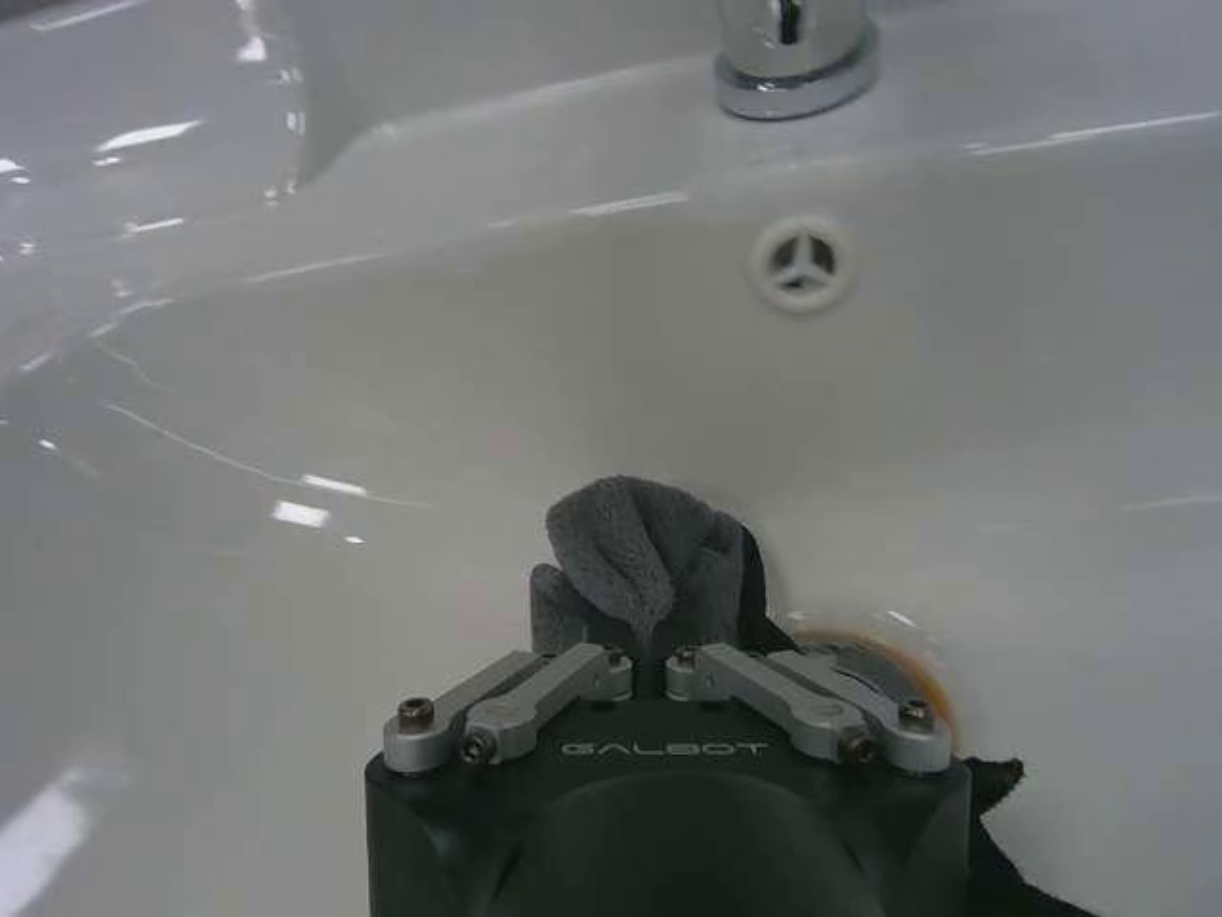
Estimate the drain's real width, not how big it looks in the image. I need it in millimeters. Return JSON.
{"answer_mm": 28}
what depth is the tap at
I need it in millimeters. Return JSON.
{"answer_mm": 217}
